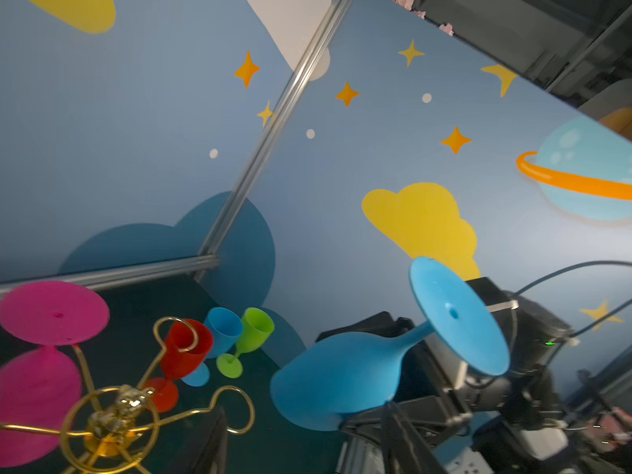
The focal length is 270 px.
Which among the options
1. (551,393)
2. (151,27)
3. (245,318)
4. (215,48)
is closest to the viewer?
(551,393)

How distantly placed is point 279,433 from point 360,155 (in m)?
0.702

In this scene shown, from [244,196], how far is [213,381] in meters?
0.511

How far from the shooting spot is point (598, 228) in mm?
618

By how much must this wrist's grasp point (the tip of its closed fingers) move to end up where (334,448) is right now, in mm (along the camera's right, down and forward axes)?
(56, 479, 595)

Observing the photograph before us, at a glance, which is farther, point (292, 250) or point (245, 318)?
point (292, 250)

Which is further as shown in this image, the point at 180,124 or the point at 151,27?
the point at 180,124

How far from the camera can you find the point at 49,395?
22.8cm

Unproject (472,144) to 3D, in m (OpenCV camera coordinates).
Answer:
(0.373, -0.202, 0.681)

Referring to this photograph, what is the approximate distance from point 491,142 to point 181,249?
0.878 metres

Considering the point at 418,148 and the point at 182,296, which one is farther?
the point at 182,296

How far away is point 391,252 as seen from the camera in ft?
2.436

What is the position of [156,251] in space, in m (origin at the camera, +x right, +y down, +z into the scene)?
(-0.446, 0.039, 0.719)

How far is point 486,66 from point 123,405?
86.4 cm

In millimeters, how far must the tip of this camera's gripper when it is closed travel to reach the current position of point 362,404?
100

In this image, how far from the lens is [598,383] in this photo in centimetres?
60.6

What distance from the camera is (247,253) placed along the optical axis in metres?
0.875

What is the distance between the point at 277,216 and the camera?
2.748 ft

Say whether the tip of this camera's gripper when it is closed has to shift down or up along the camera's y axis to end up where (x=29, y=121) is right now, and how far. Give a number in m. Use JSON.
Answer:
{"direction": "up", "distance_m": 0.207}

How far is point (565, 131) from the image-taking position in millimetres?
632

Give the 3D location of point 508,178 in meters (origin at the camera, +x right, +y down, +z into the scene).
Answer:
(0.449, -0.124, 0.662)

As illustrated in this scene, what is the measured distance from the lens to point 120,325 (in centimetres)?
57.3

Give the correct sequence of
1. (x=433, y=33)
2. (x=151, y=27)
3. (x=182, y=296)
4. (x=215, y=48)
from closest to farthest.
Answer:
(x=151, y=27)
(x=215, y=48)
(x=433, y=33)
(x=182, y=296)

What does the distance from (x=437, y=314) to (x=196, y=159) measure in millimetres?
658

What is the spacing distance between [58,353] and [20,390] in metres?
0.037

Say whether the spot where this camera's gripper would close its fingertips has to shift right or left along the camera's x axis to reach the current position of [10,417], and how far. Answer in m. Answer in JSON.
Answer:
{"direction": "left", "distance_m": 0.269}

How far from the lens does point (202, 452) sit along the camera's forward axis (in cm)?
7.5
